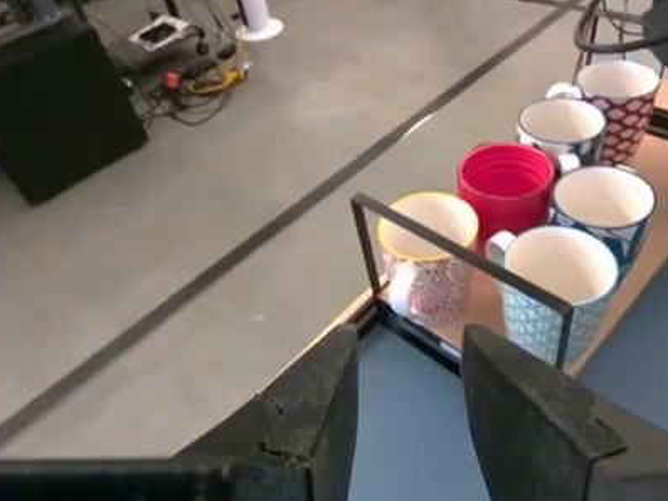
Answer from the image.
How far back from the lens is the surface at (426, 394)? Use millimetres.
522 millimetres
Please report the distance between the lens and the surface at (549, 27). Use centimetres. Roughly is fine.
293 centimetres
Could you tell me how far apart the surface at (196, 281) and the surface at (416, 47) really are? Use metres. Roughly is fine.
1.88 metres
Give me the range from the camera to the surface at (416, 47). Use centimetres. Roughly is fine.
301 centimetres
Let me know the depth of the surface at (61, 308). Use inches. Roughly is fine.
78 inches
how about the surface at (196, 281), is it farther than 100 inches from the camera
no
